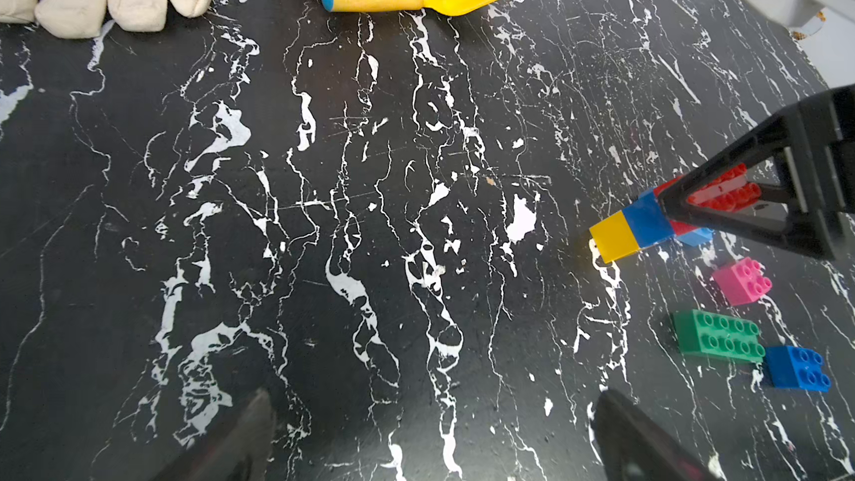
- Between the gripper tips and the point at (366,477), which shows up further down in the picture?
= the point at (366,477)
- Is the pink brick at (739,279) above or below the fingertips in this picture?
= above
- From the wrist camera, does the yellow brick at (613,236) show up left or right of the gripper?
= right
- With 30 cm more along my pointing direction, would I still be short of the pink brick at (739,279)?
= no
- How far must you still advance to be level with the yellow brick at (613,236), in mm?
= 174
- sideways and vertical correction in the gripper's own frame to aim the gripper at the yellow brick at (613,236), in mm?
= 144 right, 46 down
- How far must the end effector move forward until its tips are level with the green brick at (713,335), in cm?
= 13.9
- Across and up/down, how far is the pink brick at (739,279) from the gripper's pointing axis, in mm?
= 275 right, 94 down
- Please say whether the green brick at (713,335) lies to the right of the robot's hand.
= yes
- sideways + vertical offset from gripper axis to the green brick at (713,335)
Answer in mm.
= 225 right, 113 down
